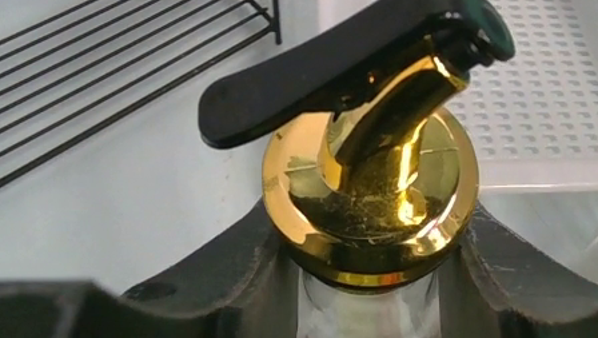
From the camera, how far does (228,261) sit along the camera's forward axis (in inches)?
3.72

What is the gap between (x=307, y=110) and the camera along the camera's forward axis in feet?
0.28

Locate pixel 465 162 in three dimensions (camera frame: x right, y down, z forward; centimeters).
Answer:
(3.1, -0.1, 10.3)

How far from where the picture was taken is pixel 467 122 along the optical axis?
0.40m

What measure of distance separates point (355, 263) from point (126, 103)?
1.142ft

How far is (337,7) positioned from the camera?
316mm

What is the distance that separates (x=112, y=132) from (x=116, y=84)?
1.52 inches

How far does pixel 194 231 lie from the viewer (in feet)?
1.21

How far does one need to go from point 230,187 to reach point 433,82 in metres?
0.31

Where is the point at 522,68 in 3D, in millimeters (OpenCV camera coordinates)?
(171, -76, 416)

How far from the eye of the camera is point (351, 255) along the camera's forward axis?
9.7 centimetres

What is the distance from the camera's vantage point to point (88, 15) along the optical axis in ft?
1.46

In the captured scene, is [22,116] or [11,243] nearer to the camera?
[11,243]

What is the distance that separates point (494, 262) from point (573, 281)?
1.2 centimetres

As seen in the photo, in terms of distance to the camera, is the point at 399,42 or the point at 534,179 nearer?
the point at 399,42

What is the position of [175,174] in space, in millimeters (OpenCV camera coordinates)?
(-77, 2, 385)

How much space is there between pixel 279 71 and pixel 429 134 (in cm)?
3.4

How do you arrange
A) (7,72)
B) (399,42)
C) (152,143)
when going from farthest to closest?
(7,72) → (152,143) → (399,42)

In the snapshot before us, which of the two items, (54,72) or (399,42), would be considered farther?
(54,72)

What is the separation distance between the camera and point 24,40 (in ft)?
1.42

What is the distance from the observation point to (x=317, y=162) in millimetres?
104

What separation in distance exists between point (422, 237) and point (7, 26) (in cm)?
42.9

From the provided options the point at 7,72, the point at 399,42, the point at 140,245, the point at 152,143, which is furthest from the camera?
the point at 7,72
